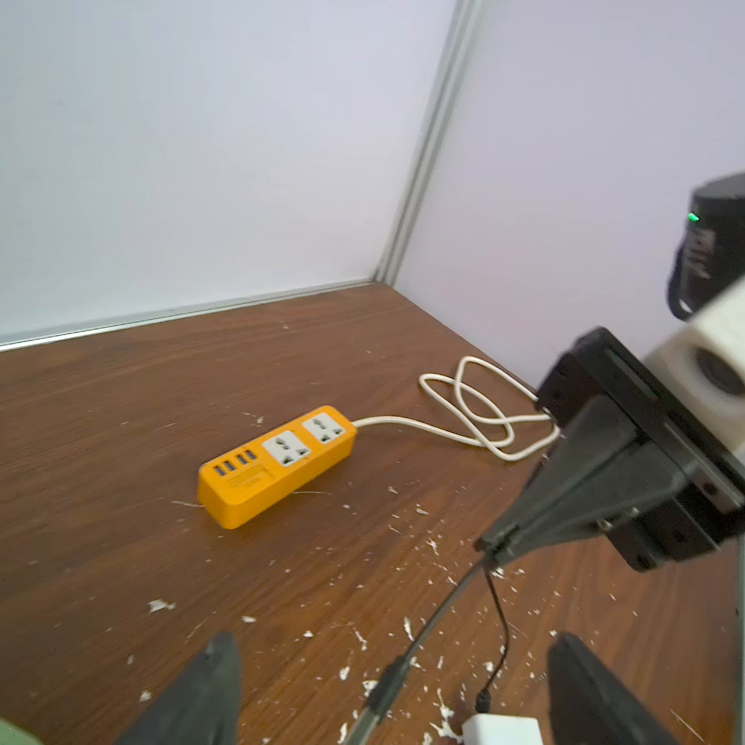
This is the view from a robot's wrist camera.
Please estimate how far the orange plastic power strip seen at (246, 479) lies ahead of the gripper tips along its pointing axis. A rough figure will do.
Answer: Only counting the approach direction, the orange plastic power strip seen at (246, 479) is forward of the fingertip plane by 22 cm.
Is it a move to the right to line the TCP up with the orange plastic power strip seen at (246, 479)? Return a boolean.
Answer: False
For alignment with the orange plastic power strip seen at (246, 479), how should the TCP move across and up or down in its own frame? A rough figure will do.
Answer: The alignment correction needed for the orange plastic power strip seen at (246, 479) in the gripper's frame is 12 cm left and 12 cm down.
